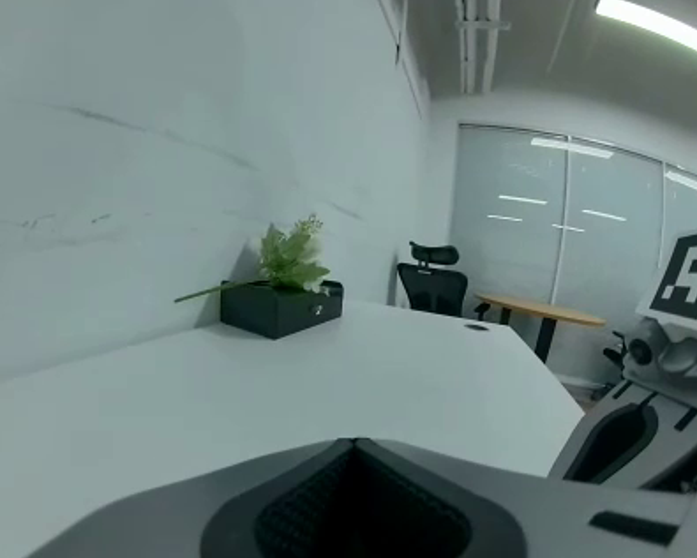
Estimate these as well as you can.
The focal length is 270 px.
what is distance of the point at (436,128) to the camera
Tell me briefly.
About 2.5 meters.
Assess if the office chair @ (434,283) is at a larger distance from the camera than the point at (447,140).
Nope.
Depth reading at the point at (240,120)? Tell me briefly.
0.5 meters.
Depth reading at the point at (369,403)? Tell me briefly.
0.3 meters or so.
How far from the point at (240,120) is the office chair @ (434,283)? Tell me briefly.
I'd say 1.5 meters.
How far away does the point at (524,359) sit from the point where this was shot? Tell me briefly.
Estimated at 0.5 meters.
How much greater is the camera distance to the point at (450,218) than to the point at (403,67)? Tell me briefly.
1.0 meters farther.
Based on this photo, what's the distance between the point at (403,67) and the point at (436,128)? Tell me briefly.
My estimate is 1.2 meters.
